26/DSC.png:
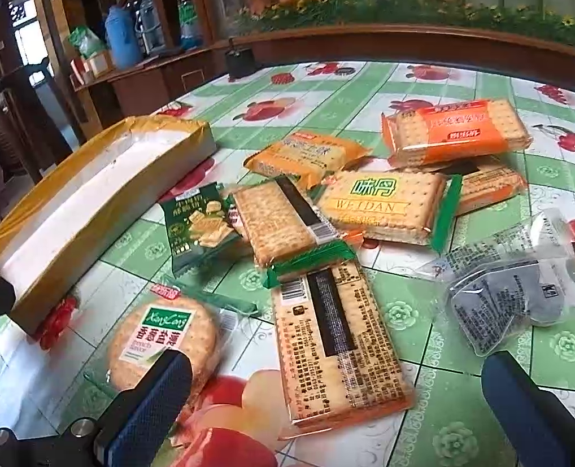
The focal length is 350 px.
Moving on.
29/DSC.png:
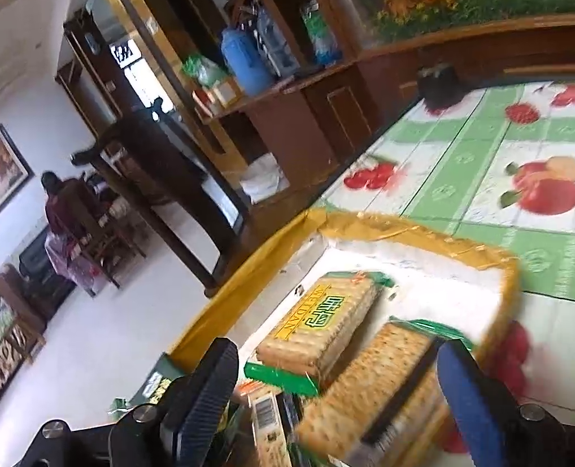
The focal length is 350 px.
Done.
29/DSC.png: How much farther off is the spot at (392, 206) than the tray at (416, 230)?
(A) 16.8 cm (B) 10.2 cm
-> B
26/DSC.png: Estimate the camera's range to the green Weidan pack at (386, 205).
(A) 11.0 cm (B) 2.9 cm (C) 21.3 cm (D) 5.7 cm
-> C
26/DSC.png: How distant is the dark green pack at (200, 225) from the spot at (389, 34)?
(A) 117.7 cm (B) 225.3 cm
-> A
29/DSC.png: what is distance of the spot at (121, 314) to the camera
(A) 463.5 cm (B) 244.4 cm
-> B
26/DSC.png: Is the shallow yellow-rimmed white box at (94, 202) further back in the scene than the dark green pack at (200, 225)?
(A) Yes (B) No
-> A
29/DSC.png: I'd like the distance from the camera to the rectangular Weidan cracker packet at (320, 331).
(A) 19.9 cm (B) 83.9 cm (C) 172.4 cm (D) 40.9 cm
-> A
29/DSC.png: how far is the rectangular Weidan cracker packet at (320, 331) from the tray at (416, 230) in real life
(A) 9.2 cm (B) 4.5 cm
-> A
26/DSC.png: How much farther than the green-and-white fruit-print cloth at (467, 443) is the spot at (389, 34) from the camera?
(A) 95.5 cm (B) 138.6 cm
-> A
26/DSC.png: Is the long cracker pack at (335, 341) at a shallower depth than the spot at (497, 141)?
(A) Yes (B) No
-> A
